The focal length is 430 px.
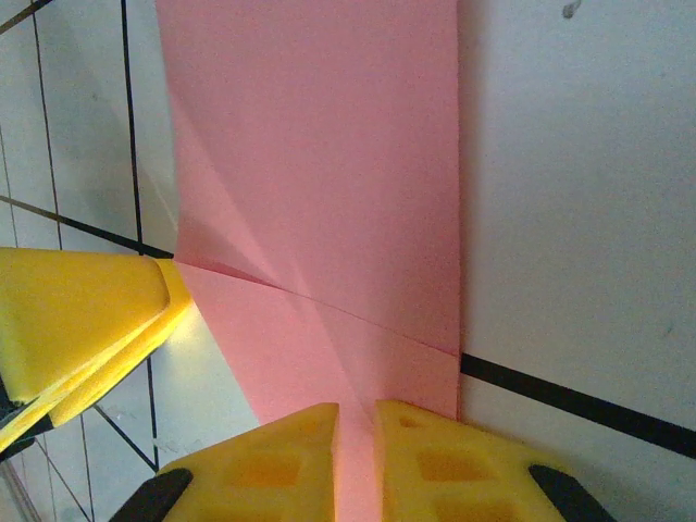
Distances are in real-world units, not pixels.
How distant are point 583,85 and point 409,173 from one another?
0.031m

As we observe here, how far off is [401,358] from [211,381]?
0.266ft

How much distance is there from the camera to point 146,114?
0.145 meters

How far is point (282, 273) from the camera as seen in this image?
110mm

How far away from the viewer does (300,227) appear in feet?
0.337

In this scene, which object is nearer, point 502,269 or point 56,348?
point 502,269

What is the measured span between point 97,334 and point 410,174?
0.262 ft

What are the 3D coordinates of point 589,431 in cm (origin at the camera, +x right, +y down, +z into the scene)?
(3.8, 2.6, 6.6)

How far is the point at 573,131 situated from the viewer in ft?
0.201

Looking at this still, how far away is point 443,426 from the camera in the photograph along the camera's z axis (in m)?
0.076

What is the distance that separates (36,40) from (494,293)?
250 millimetres

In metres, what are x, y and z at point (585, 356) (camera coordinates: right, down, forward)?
(0.036, 0.014, 0.065)

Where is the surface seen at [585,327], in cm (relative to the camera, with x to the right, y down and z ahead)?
(3.6, 0.9, 6.4)

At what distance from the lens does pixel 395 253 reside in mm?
86

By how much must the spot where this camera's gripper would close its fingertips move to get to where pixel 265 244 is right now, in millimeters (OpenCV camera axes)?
(-23, -40, 19)

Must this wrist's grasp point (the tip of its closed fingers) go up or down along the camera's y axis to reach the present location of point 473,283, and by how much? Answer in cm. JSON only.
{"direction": "up", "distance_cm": 3.1}

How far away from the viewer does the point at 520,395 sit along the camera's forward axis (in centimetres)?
7.3

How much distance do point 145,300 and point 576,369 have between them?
0.100m

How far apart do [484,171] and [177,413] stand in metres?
0.148

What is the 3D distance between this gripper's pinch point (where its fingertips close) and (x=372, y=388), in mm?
8

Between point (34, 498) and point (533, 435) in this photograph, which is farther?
point (34, 498)

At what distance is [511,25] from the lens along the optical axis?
65 millimetres

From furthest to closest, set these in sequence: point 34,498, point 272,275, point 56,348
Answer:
1. point 34,498
2. point 272,275
3. point 56,348

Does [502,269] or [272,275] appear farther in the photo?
[272,275]

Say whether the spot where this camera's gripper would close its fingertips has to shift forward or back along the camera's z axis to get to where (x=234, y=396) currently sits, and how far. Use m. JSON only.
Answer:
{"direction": "forward", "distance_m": 0.042}

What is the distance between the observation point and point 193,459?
68 mm

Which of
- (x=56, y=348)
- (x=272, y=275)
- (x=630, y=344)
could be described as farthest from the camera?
(x=272, y=275)
